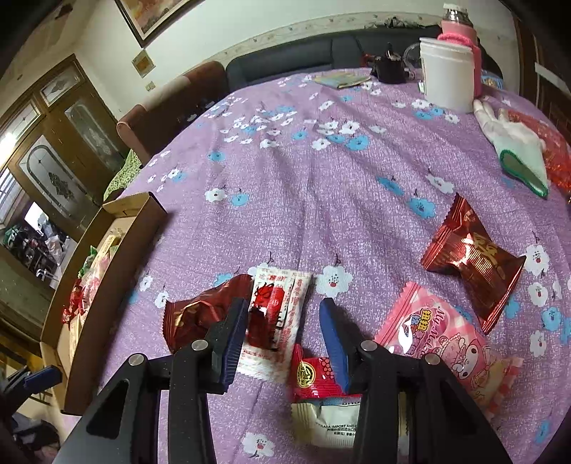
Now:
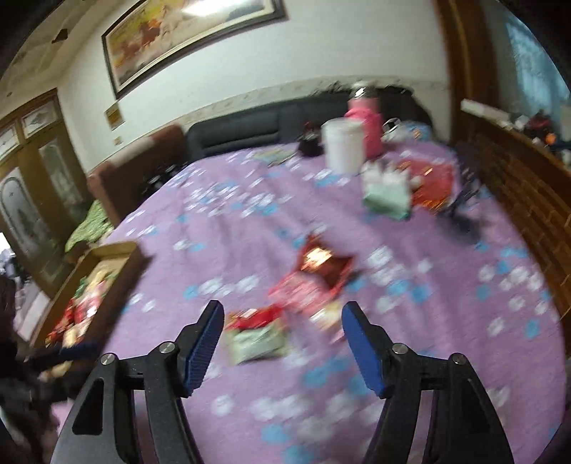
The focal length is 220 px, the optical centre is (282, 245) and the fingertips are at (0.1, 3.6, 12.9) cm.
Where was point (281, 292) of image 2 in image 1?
[411, 314]
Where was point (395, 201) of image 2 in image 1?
[534, 167]
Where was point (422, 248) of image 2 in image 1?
[567, 250]
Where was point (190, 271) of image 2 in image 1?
[226, 239]
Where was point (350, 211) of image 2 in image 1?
[481, 166]
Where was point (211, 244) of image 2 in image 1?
[261, 196]
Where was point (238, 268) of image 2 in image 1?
[314, 246]
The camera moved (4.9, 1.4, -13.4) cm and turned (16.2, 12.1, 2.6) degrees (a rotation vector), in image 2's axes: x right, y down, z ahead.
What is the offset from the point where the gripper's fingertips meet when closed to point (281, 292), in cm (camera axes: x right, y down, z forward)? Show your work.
Same point in image 1: (411, 314)
Lens distortion: too large to triangulate
Depth ≈ 22.9 cm
Right of the camera = (x − centre x) × depth / focal length = (281 − 282) × 22.9 / 220 = -0.1 cm
Down from the camera = (y − centre y) × depth / focal length = (292 − 245) × 22.9 / 220 = 4.9 cm
From the fingertips = (right, down, depth) − fingertips = (-0.1, 4.9, 22.9) − (0.1, 3.6, 12.9) = (-0.2, 1.3, 10.0) cm
Is that point where the fingertips would close? no
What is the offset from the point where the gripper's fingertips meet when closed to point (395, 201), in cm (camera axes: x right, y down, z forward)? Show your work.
Same point in image 1: (534, 167)
Lens distortion: too large to triangulate
Depth ≈ 29.3 cm
Right of the camera ≈ 17.0 cm
Down from the camera ≈ -6.6 cm
From the fingertips = (right, down, depth) − fingertips = (17.0, -6.6, 29.3) − (0.1, 3.6, 12.9) = (16.9, -10.2, 16.4) cm
Is that point where the fingertips would close? no
